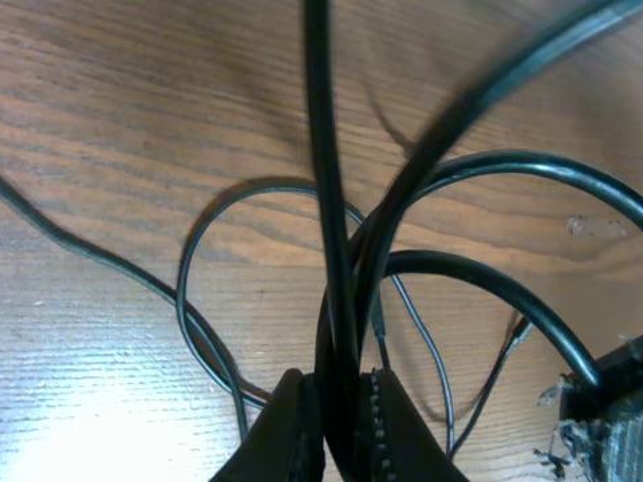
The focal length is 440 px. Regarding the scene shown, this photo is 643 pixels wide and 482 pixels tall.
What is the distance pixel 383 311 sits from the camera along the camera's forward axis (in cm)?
29.1

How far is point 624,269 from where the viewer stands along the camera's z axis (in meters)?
0.395

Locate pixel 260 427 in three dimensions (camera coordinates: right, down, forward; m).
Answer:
(-0.009, 0.029, 0.068)

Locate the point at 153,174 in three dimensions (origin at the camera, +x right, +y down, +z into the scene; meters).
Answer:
(-0.087, -0.035, 0.231)

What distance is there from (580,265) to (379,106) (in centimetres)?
23.5

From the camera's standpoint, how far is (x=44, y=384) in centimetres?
21.6

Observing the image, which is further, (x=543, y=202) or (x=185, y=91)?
(x=543, y=202)

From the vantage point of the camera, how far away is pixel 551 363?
0.360 metres

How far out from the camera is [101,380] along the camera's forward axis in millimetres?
226

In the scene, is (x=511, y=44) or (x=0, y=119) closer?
(x=0, y=119)

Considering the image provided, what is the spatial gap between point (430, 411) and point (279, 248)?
16.6 centimetres

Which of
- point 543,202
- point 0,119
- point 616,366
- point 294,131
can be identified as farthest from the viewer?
point 543,202

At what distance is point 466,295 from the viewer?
1.047 ft

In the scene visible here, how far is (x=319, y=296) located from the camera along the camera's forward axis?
271mm

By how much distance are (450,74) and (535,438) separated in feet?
0.994

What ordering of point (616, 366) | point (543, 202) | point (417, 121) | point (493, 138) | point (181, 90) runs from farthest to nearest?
point (543, 202) → point (493, 138) → point (417, 121) → point (181, 90) → point (616, 366)

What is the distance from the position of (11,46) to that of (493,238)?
12.31 inches

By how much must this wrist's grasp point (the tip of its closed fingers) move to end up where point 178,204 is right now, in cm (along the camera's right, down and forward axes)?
(-8.0, -5.4, 14.1)

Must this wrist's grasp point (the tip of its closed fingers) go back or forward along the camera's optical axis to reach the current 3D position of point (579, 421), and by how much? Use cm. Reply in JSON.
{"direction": "back", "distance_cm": 1.9}

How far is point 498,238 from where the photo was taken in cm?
33.0

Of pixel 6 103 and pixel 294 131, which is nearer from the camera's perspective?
pixel 6 103

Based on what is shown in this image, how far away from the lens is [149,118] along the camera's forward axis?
0.751 feet

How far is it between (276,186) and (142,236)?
0.078 m

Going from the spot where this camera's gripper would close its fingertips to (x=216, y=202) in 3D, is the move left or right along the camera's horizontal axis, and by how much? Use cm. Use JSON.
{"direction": "left", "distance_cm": 6.2}

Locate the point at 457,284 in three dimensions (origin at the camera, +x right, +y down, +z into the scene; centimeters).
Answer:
(10.0, 3.2, 31.5)

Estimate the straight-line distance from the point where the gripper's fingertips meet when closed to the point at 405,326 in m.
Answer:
0.212

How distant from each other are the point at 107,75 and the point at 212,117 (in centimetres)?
5.3
